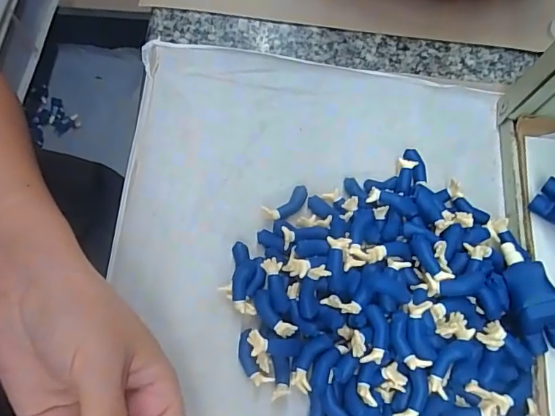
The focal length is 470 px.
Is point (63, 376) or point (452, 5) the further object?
point (452, 5)

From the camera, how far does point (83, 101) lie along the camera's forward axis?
3.535ft

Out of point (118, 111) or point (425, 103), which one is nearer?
point (425, 103)

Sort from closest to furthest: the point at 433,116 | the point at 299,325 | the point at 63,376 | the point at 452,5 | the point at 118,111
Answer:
the point at 63,376
the point at 299,325
the point at 433,116
the point at 452,5
the point at 118,111

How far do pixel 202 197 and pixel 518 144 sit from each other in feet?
0.644

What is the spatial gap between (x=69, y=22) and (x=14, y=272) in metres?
1.025

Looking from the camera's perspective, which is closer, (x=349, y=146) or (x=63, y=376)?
(x=63, y=376)

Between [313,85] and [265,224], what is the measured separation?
0.099m

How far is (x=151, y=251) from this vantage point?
0.266 metres

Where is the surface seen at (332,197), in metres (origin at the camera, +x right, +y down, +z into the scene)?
(0.032, -0.006, 0.275)

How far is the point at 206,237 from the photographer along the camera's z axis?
0.878 ft

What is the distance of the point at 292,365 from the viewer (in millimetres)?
245

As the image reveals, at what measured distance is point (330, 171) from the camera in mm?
286

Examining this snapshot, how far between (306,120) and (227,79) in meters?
0.058

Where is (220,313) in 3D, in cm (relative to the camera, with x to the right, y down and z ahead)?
(-3.1, 5.8, 25.7)

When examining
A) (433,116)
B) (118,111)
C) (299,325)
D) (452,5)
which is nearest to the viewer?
(299,325)

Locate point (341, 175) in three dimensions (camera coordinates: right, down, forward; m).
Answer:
(0.039, -0.020, 0.285)

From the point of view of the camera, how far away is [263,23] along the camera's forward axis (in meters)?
0.314

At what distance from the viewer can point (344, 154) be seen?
0.291m

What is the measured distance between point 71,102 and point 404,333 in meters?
1.044

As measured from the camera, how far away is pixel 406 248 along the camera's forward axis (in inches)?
9.87

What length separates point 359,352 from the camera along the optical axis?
0.225m

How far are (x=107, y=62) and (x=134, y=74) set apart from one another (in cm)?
6.6
